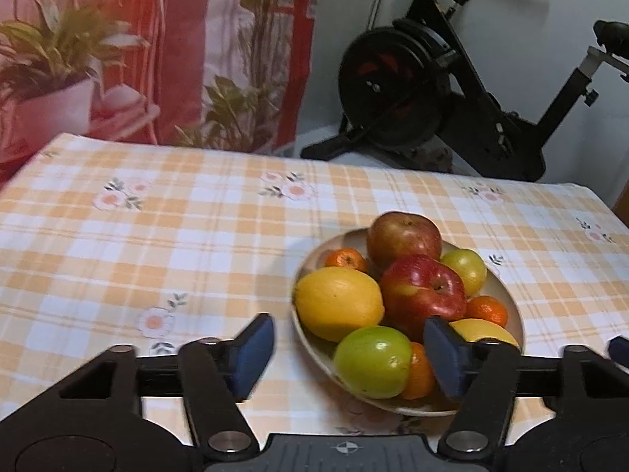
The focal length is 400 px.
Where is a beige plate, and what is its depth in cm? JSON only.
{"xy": [432, 405], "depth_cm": 25.9}
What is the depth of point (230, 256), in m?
0.356
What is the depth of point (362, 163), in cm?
155.8
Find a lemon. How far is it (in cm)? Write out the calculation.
Position in the image: (336, 301)
Opposite edges: (299, 319), (377, 283)
Apparent span = sqrt((377 - 299)^2 + (319 - 283)^2) = 86 px
True span: about 6.1 cm
Distance = focal length * true span / apparent span = 400 * 6.1 / 86 = 28.4 cm
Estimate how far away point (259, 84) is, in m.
0.898
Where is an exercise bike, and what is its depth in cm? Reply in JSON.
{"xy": [399, 101], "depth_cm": 139.0}
